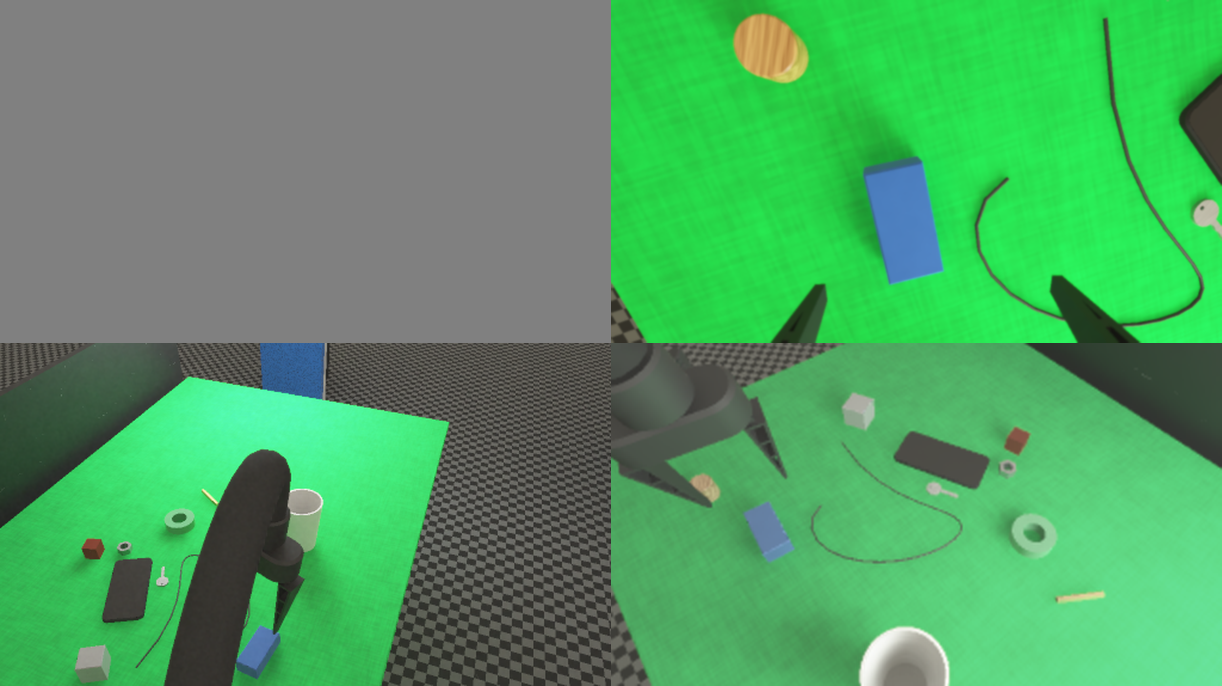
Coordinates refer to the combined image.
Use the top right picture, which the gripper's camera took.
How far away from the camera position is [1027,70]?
0.723 feet

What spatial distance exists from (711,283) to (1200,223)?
0.386 metres

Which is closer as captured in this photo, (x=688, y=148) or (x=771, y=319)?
(x=688, y=148)

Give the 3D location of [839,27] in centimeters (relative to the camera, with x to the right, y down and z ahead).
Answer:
(-4.9, -9.2, 19.9)

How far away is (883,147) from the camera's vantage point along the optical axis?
21.7 centimetres

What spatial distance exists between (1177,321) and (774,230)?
354 mm

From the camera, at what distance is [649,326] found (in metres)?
0.219

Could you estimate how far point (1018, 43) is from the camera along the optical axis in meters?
0.216

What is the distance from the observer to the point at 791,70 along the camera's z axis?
176 mm

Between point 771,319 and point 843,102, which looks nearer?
point 843,102

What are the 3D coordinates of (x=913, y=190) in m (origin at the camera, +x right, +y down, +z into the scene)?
(-0.002, 0.012, 0.198)

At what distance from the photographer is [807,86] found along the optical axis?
0.203 m

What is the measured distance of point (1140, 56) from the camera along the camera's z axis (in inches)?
9.02

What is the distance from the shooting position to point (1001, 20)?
21.2 cm

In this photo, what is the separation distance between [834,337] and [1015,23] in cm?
26.6

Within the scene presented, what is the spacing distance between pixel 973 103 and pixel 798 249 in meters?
0.163

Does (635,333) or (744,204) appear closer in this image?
(744,204)
